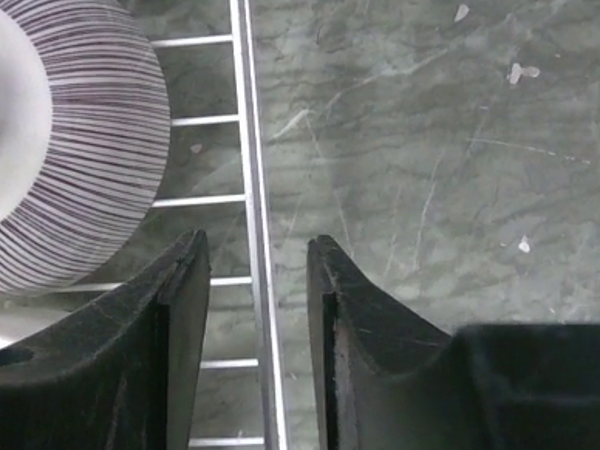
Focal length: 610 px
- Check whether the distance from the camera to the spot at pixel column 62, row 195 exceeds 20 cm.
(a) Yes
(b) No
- b
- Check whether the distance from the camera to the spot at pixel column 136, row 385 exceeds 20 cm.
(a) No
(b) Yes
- a
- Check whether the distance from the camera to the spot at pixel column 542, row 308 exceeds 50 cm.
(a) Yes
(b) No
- b
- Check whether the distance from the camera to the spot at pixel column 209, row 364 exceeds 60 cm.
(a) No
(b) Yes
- a
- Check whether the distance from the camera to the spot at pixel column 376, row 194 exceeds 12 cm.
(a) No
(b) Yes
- b
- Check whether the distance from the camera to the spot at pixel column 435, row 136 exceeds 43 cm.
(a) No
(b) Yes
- a
